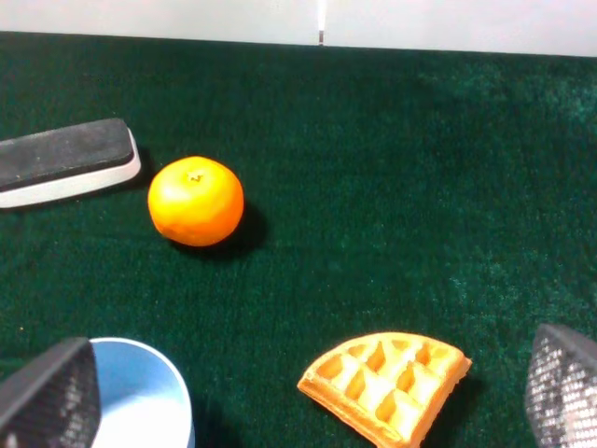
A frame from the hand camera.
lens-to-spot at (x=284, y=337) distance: 0.41 m
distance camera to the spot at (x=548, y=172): 0.52 m
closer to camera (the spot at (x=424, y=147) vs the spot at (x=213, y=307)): The spot at (x=213, y=307)
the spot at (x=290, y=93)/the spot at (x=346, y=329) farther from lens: The spot at (x=290, y=93)
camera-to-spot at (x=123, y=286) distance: 0.44 m
